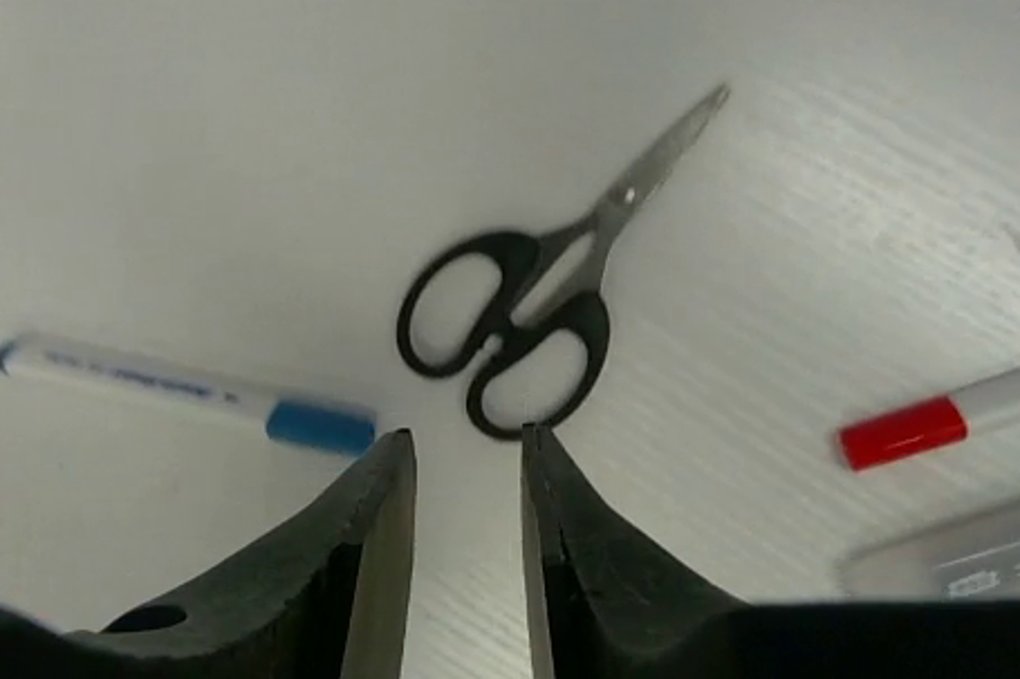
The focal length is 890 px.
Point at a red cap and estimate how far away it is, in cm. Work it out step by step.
Pixel: (929, 424)
Opposite edges: (844, 451), (960, 415)
Span in the image = sqrt((960 - 844)^2 + (451 - 415)^2) = 121 px
Actual span: about 3.0 cm
Distance = focal length * actual span / span in the image = 890 * 3.0 / 121 = 22.1 cm
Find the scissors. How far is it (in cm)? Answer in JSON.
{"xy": [575, 308], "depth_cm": 24.6}
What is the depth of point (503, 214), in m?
0.250
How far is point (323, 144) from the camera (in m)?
0.257
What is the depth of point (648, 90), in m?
0.242
